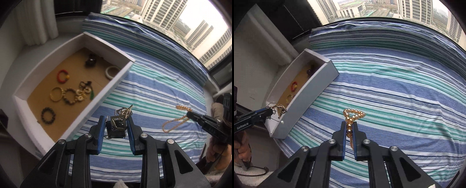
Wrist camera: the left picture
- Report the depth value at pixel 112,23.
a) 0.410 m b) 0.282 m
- a
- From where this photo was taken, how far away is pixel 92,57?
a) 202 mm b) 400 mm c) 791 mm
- b
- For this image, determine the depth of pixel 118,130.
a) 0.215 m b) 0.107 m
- b
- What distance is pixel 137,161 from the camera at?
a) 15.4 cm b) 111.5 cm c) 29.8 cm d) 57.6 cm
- c
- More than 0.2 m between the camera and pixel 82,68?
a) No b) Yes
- b
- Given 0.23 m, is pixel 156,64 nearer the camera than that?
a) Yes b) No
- b
